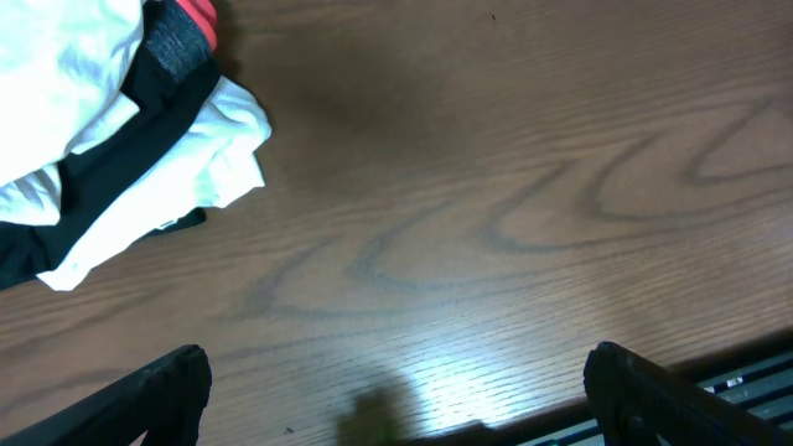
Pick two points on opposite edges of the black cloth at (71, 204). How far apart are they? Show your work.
True size ≈ 17.3 cm
Edge pixels: (5, 288), (171, 79)
Size in pixels = √((171 - 5)² + (288 - 79)²) = 267 px
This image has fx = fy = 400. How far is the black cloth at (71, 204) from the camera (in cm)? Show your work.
Distance from the camera = focal length · true size / size in pixels = 400 · 17.3 / 267 = 25.9 cm
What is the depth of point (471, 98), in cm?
35.5
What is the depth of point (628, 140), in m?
0.358
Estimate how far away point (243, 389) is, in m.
0.338
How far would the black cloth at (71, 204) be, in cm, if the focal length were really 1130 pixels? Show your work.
Distance from the camera = focal length · true size / size in pixels = 1130 · 17.3 / 267 = 73.2 cm
